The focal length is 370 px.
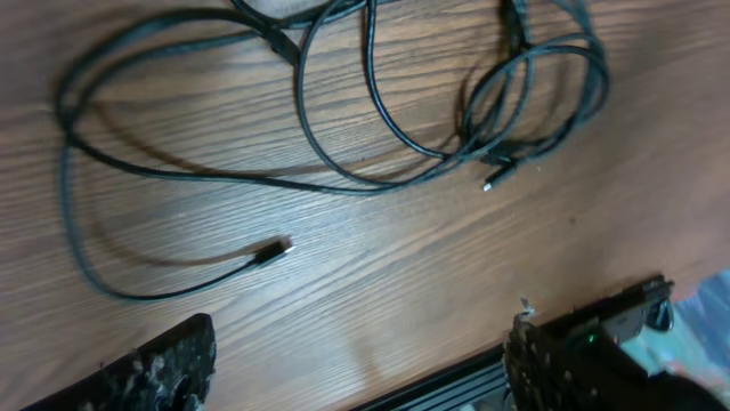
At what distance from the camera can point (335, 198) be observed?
27.4 centimetres

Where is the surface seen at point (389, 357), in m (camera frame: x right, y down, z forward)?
(0.024, 0.158, 0.386)

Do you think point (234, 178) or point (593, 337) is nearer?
point (234, 178)

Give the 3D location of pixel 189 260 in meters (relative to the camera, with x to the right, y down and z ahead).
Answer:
(-0.124, 0.038, 0.260)

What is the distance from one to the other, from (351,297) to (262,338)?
83 millimetres

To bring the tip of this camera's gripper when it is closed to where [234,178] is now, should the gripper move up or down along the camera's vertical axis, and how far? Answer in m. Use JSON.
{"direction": "up", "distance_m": 0.052}

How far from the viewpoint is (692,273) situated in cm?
51.8

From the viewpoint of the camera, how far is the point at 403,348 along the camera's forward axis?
1.264 feet

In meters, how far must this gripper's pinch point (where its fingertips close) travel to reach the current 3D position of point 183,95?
0.182

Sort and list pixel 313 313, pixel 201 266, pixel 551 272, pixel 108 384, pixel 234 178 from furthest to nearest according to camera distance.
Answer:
pixel 551 272 > pixel 313 313 > pixel 201 266 > pixel 234 178 > pixel 108 384

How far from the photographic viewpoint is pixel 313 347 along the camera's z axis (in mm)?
341

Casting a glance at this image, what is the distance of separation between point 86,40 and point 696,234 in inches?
25.34

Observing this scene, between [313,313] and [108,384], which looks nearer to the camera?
[108,384]

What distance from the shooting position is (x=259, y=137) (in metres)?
0.235

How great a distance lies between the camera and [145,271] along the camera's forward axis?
0.253m

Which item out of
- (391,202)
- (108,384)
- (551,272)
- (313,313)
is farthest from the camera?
(551,272)

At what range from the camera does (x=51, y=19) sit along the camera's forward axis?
17.7 cm

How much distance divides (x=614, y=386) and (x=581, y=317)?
45.8 cm

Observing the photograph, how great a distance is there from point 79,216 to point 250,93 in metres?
0.128

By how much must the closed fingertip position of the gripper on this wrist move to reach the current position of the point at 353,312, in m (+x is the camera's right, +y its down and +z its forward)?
(-0.011, 0.062, 0.240)

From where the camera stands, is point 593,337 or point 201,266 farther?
point 593,337

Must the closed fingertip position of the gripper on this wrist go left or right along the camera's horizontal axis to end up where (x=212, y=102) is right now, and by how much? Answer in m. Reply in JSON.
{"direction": "left", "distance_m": 0.089}

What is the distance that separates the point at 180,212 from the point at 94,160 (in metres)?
0.056

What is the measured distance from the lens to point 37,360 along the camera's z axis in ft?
0.847

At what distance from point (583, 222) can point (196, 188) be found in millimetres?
366

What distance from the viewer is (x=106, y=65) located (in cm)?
19.2

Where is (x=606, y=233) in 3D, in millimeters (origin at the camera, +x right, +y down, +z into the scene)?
(264, 30, 405)
